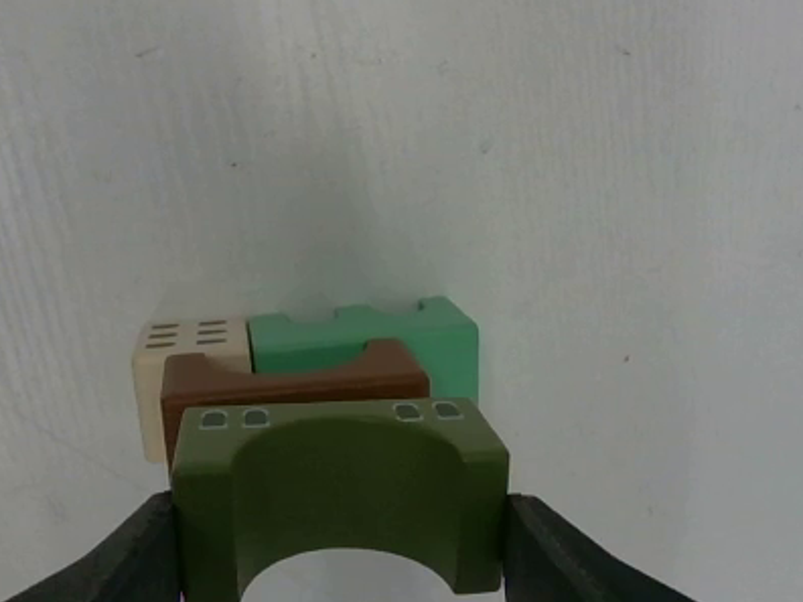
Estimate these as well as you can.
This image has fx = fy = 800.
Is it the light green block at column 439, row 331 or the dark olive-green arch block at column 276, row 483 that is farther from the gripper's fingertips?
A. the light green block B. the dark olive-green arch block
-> A
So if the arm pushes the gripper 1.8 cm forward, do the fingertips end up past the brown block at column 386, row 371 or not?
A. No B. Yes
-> A
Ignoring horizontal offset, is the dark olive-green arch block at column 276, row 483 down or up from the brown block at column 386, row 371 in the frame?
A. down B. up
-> A
